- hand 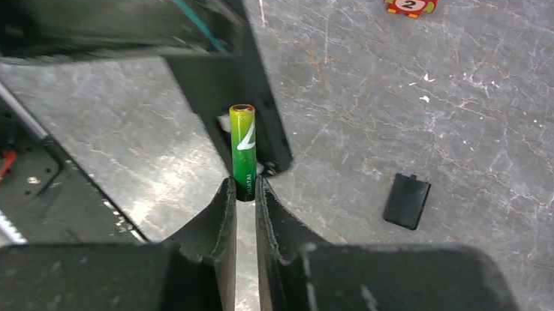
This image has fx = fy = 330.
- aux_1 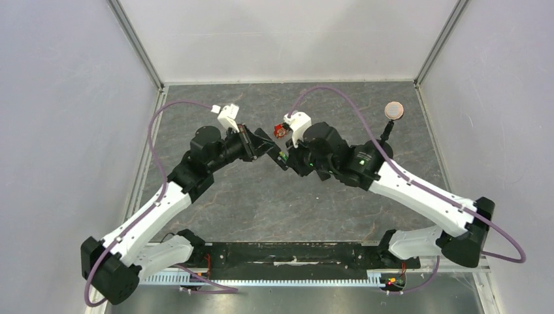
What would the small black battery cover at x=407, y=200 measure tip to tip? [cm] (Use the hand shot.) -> About 6.0 centimetres.
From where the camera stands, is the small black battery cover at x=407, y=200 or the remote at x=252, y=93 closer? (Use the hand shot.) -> The remote, I think.
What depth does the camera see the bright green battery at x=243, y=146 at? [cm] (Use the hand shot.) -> It's roughly 13.1 centimetres from the lens.
